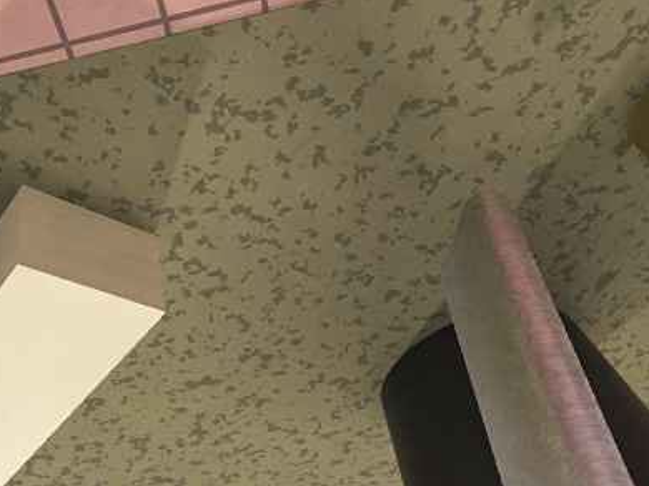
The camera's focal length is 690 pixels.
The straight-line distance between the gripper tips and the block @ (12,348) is 2.7 cm.
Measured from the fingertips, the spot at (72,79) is 2.9 cm away.
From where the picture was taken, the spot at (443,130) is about 11.5 cm away.
